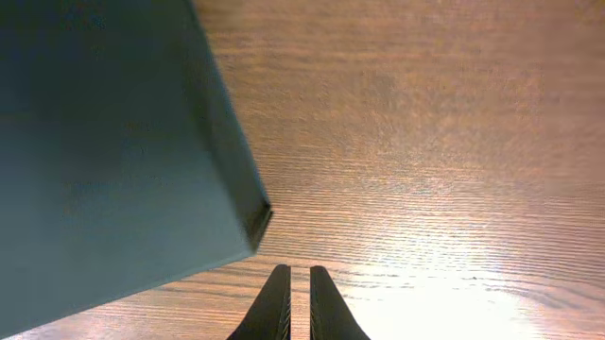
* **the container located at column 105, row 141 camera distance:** 13.1 centimeters
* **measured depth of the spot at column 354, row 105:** 21.3 centimeters
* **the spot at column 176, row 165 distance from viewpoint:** 13.4 centimeters
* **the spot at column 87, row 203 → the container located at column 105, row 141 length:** 3.0 centimeters
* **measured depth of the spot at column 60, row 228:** 13.8 centimeters
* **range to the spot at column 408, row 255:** 22.8 centimeters
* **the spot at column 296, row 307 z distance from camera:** 23.6 centimeters
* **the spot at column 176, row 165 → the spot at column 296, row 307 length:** 15.8 centimeters
